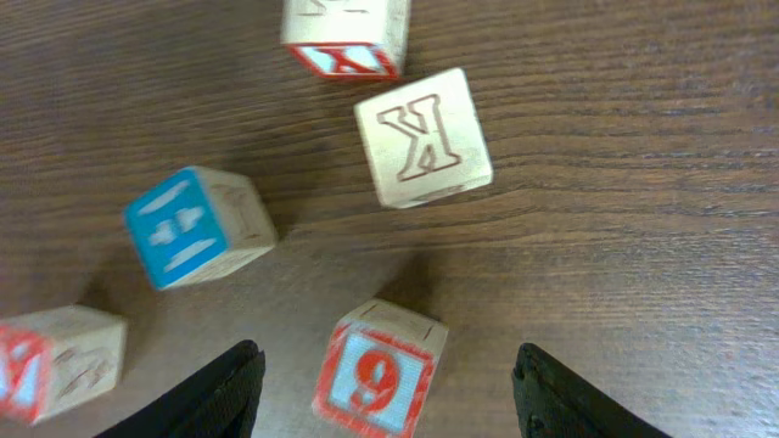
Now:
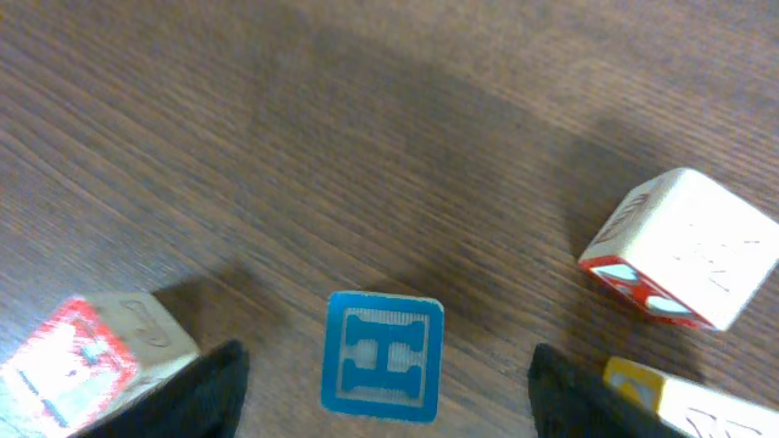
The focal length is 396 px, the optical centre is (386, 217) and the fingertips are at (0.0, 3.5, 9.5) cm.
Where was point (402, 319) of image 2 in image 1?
[175, 193]
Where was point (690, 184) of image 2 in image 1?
out of view
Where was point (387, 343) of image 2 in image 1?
[175, 215]
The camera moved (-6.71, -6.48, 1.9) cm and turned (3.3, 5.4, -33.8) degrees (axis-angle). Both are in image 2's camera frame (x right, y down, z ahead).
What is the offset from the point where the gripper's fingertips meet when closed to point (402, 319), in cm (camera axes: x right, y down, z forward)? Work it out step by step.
In image 1: (175, 193)
Lens distortion: small
Corrected for the turn = (175, 193) rotated by (-3.3, -5.4, 33.8) degrees = (175, 85)
Parallax in y = 85 - 319 = -234 px
Pixels from centre = 85 - 217 = -132 px
Depth = (focal length * move down - pixels from centre * move ahead) / parallax = (396 * (-6.48) - (-132) * 1.9) / (-234) = (-2566.08 - (-250.8)) / (-234) = -2315.28 / (-234) = 9.9 cm
Right of the camera = (x - centre x) * depth / focal length = (402 - 386) * 9.9 / 396 = 0.4 cm
Down from the camera = (y - centre y) * depth / focal length = (319 - 217) * 9.9 / 396 = 2.6 cm
Offset = (right, down, depth) - fingertips = (0.4, 2.6, 9.9) - (0.0, 3.5, 9.5) = (0.4, -0.9, 0.4) cm
Is that point where the fingertips would close? maybe
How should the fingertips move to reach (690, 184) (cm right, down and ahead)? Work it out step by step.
In image 1: out of view, so can't triangulate
Depth by eye: about 10.0 cm
Right of the camera = (x - centre x) * depth / focal length = (690 - 386) * 10.0 / 396 = 7.7 cm
Down from the camera = (y - centre y) * depth / focal length = (184 - 217) * 10.0 / 396 = -0.8 cm
Offset = (right, down, depth) - fingertips = (7.7, -0.8, 10.0) - (0.0, 3.5, 9.5) = (7.7, -4.3, 0.5) cm
Is that point where the fingertips would close? no
